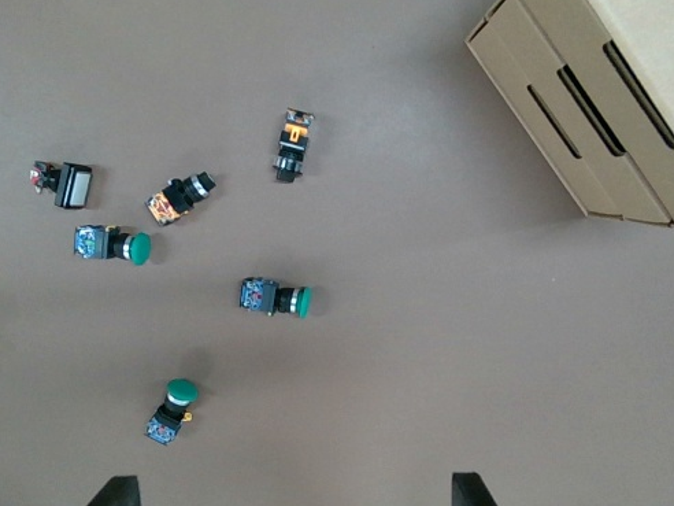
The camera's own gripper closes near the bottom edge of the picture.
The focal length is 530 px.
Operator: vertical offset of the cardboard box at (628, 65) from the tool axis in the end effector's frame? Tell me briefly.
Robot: Move the gripper 18.6 centimetres up.
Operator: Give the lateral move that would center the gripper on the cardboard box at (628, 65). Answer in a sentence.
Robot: In the left-right direction, the cardboard box is displaced from the claw by 20.8 centimetres right.
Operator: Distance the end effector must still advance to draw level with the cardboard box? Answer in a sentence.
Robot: Along the gripper's pointing direction, the cardboard box lies ahead of the fingertips by 20.3 centimetres.
